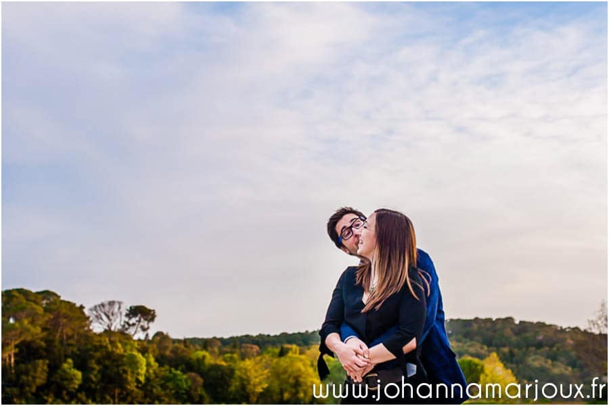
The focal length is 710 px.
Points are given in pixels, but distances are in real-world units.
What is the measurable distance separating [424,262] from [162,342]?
8.03 meters

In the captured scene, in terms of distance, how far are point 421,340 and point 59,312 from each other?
845 centimetres

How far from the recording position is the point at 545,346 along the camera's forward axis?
10422mm

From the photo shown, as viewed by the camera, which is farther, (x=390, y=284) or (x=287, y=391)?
(x=287, y=391)

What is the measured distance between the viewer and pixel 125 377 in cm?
1032

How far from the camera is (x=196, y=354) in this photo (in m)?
10.4

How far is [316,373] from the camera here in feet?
33.2

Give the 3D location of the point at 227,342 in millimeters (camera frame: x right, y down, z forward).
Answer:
(-1075, 1939, 9914)

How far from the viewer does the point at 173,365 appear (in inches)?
415

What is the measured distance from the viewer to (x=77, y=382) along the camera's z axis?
1007 centimetres

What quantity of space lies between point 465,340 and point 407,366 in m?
7.70

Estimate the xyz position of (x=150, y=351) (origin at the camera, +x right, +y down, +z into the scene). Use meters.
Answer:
(-2.26, 2.18, 10.48)

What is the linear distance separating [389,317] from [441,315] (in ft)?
0.82

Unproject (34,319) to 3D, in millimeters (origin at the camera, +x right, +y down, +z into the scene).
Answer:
(-3867, 1660, 10219)

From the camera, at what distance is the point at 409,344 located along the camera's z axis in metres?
2.72

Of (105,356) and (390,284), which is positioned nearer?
(390,284)

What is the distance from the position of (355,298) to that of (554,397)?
28.0 ft

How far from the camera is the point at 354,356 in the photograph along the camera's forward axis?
2760mm

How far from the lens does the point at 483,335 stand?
10016 millimetres

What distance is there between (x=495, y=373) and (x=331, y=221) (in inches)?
300

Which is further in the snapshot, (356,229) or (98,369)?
(98,369)
